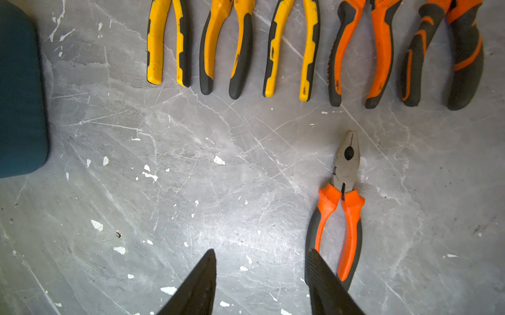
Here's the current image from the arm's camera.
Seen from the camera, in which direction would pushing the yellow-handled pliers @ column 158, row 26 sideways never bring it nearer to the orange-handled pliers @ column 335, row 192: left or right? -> Left.
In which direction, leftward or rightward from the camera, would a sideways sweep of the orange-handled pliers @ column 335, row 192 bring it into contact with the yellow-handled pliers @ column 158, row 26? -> Leftward.
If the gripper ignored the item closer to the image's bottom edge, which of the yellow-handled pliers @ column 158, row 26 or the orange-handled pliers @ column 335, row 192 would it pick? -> The yellow-handled pliers.
